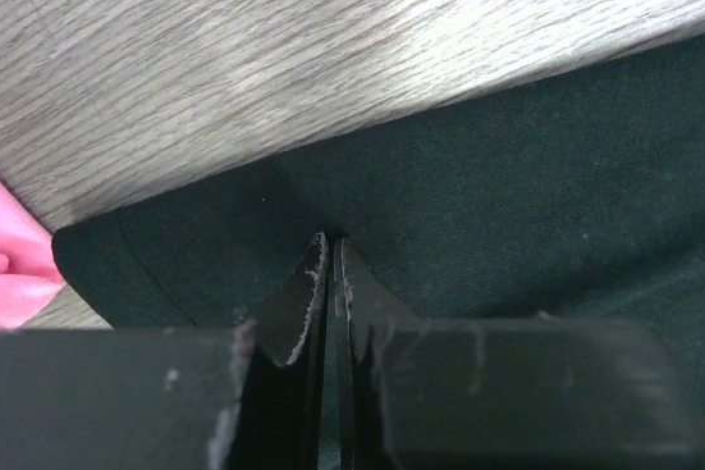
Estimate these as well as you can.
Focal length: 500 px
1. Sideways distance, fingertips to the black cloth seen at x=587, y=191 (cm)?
right by 7.0
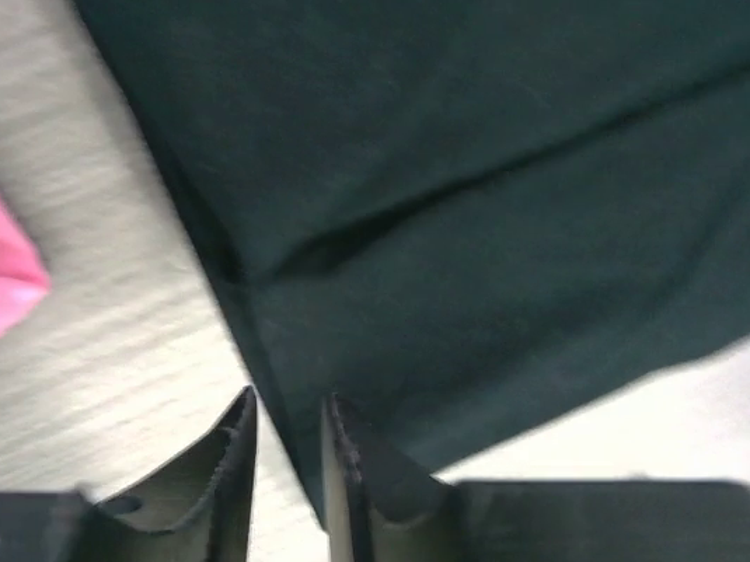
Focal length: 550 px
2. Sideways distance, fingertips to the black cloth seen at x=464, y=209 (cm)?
right by 6.3
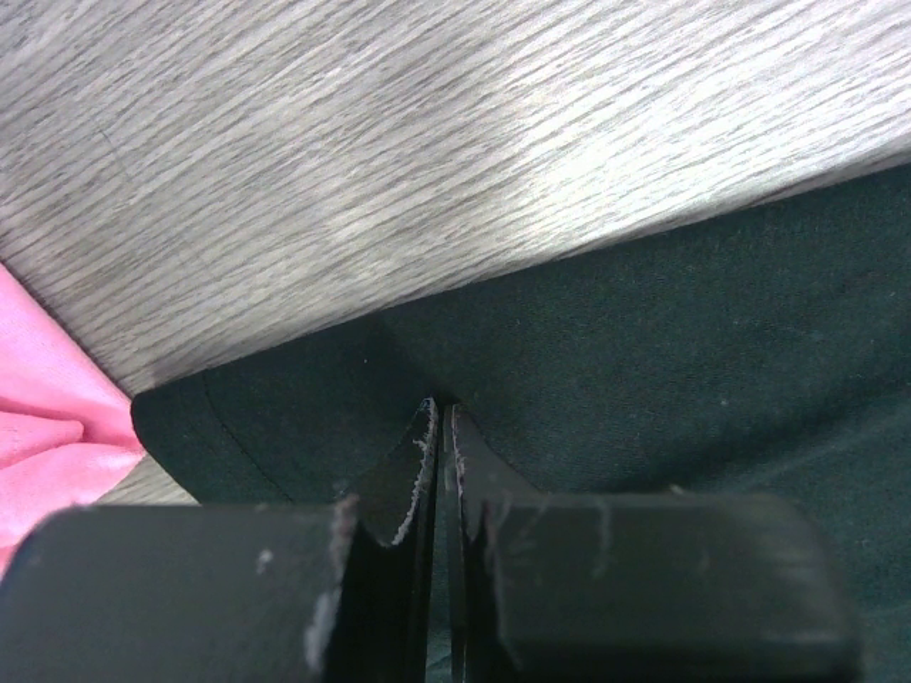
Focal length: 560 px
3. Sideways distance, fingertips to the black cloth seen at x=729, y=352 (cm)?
right by 7.1
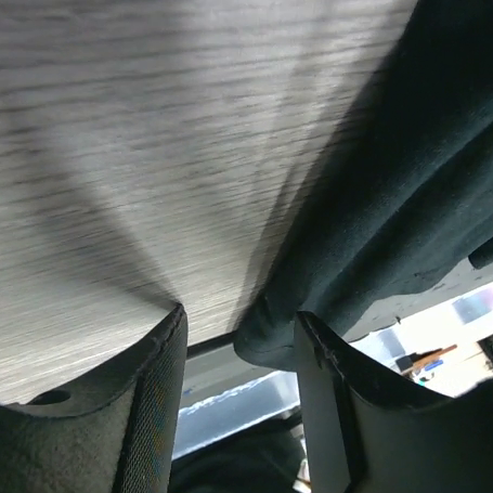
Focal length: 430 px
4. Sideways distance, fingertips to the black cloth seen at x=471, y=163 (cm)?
right by 5.6
